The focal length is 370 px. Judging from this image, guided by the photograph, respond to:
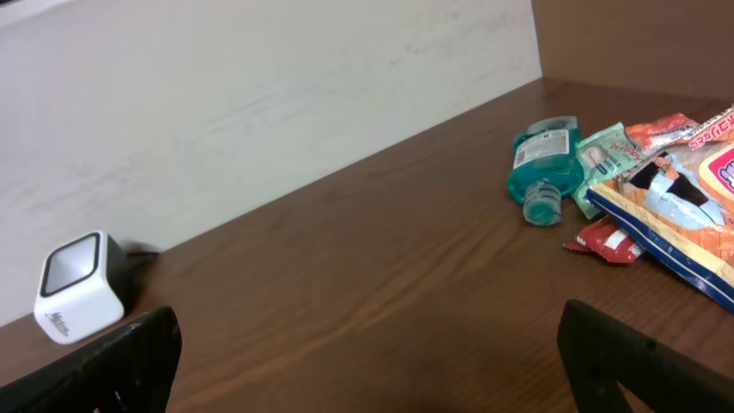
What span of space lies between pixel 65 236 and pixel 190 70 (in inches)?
12.21

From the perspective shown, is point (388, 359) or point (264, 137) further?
point (264, 137)

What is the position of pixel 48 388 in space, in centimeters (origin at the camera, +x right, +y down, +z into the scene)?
(-5.2, 3.0, 6.0)

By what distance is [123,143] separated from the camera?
521 millimetres

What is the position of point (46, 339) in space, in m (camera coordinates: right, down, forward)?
(-0.423, 0.179, 0.491)

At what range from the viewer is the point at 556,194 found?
34.3cm

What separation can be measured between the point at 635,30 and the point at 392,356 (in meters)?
0.524

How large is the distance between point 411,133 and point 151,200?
429 millimetres

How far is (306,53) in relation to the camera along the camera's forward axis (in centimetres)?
54.8

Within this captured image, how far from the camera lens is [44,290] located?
45.1 cm

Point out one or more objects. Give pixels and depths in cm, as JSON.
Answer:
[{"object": "teal bottle", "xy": [545, 162], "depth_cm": 38.4}]

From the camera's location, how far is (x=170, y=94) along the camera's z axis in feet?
1.691

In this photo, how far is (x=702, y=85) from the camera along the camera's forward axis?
0.447 meters

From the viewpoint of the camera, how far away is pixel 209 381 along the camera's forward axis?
334 millimetres

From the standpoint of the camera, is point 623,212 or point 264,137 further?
point 264,137

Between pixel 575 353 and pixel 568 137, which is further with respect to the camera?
pixel 568 137

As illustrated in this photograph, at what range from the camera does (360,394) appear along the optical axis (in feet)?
0.901

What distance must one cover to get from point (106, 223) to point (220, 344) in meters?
0.326
